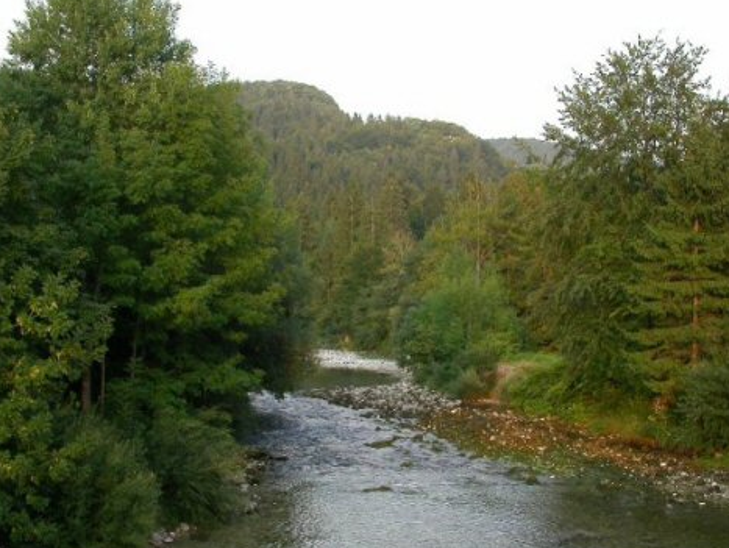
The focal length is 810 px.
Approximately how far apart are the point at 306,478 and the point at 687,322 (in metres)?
15.7

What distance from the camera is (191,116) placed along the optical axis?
23943mm

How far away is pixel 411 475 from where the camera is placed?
995 inches

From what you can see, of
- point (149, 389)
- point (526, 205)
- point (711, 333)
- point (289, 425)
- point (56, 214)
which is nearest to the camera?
point (56, 214)

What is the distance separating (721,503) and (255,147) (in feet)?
72.6

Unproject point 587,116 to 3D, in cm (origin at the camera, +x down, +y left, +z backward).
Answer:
(-683, -967, -3477)

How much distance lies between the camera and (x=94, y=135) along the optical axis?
2276cm

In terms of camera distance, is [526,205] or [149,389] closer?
[149,389]

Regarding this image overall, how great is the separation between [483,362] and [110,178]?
28.6 meters

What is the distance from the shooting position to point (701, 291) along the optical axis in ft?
94.8

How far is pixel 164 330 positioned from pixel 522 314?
37.6m

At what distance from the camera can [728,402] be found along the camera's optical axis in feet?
86.7

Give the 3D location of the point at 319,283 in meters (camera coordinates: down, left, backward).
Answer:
(0.45, 2.14, -38.59)

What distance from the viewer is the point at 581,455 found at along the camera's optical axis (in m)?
28.7

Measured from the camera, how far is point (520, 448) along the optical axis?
29.7 m

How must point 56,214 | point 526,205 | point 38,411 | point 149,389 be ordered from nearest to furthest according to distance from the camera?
1. point 38,411
2. point 56,214
3. point 149,389
4. point 526,205

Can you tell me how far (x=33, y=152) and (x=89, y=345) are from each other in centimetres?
400

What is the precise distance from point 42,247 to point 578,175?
24.9m

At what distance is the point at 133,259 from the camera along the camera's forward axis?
21.1 meters

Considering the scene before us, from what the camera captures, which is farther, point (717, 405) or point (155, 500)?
point (717, 405)

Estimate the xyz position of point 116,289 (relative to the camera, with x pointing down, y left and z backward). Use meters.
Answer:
(0.43, 6.68, -22.15)

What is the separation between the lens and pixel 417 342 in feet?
160
